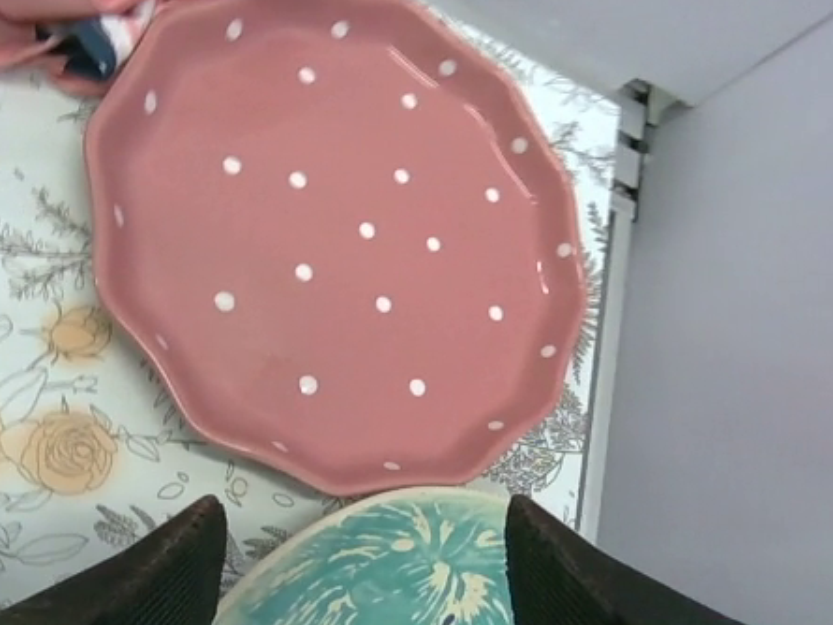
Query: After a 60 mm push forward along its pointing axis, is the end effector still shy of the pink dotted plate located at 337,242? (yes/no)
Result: yes
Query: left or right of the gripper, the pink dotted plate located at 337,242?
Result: left
